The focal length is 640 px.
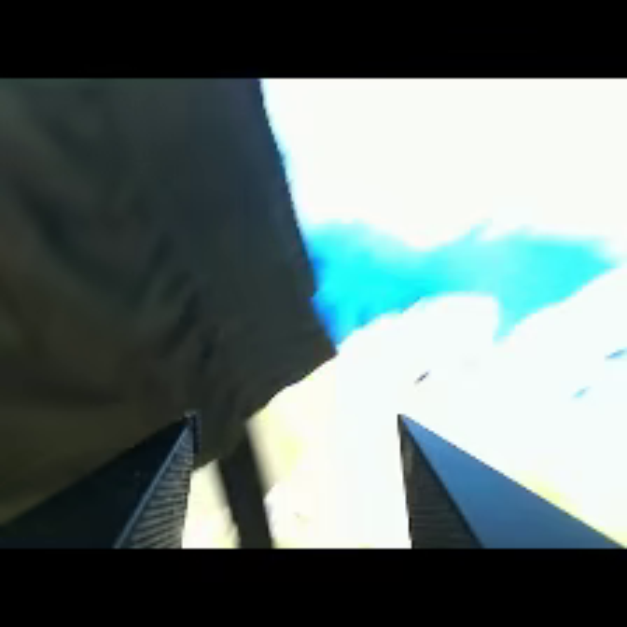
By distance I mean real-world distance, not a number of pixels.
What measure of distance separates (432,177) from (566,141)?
0.181 feet

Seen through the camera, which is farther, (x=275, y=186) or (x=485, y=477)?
(x=275, y=186)

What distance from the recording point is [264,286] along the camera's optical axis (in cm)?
30.9

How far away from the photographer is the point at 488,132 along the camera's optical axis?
0.27 m

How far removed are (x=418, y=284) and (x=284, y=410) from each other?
92mm

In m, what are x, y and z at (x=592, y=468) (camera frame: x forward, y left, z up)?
(0.311, -0.154, -0.059)

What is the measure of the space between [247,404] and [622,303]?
18.0 centimetres

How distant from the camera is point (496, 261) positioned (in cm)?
28.8

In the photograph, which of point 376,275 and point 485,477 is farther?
point 376,275

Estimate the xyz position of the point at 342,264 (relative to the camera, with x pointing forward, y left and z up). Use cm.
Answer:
(30.1, -3.3, 3.9)

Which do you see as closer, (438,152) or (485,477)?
(485,477)

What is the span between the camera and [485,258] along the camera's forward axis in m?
0.29

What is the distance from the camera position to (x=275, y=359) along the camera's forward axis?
12.60 inches

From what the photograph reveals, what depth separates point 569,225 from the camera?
10.92 inches

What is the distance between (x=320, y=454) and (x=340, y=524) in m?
0.04

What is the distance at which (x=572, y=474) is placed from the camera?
0.31 metres

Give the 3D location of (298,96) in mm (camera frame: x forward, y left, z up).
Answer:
(282, -11, 110)

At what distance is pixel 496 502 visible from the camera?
0.11m

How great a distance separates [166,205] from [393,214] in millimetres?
103

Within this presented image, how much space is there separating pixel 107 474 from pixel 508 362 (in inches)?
8.99

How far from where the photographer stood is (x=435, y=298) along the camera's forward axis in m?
0.30
